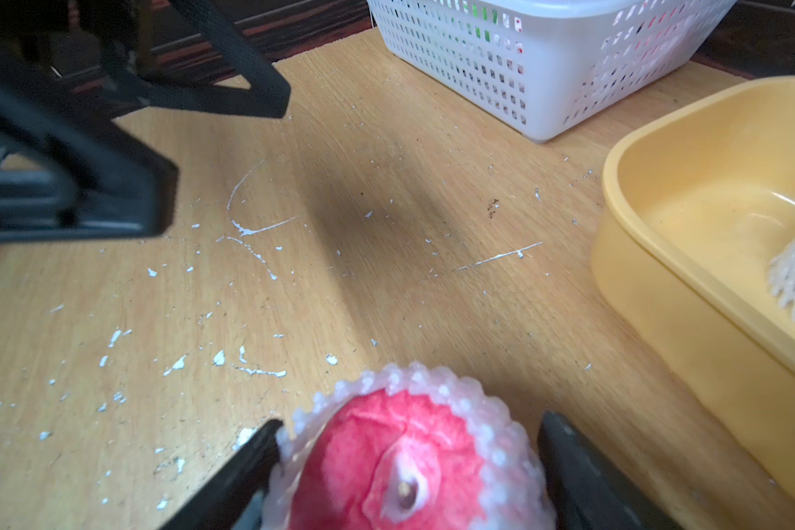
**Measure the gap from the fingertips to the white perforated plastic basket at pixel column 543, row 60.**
around 21.8 cm

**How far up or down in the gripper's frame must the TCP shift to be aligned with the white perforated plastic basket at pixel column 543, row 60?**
10.2 cm up

